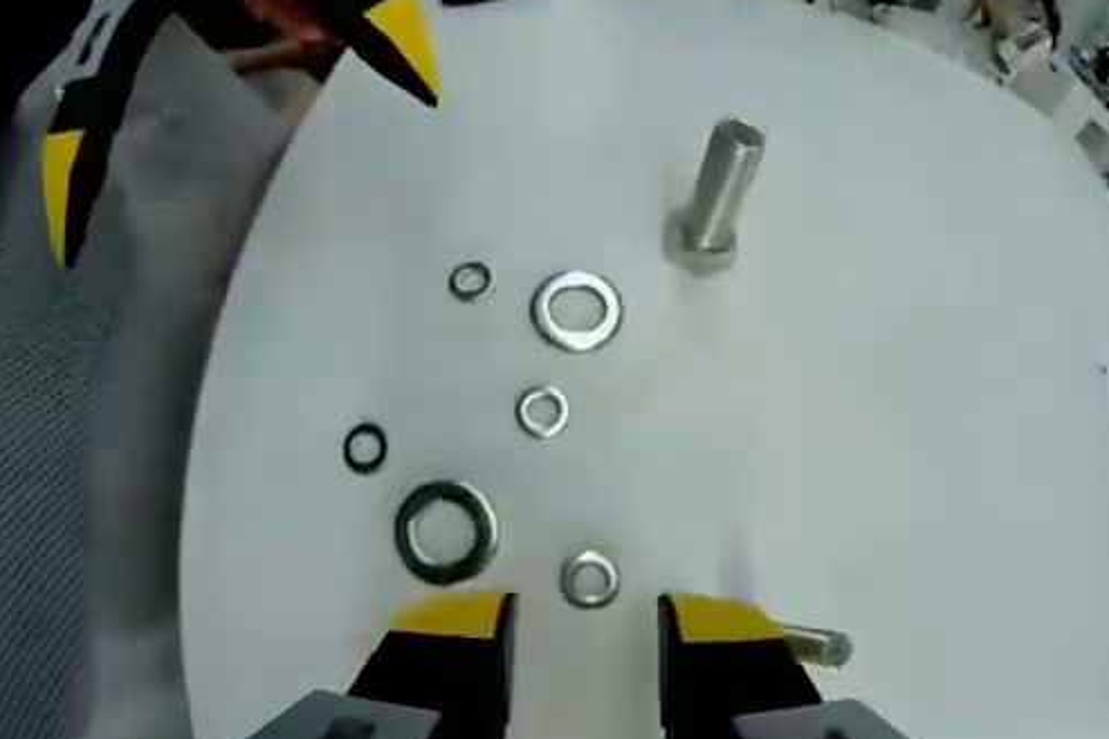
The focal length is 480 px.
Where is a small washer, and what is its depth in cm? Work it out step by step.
Pixel: (578, 342)
Endpoints: (533, 311), (620, 311)
Size in the image = 620 - 533 = 87 px
Actual size ≈ 3.4 cm
Depth = focal length · actual size / size in the image = 480 · 3.4 / 87 = 18.8 cm
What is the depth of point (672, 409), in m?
0.169
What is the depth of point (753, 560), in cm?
14.9
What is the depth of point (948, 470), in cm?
16.1
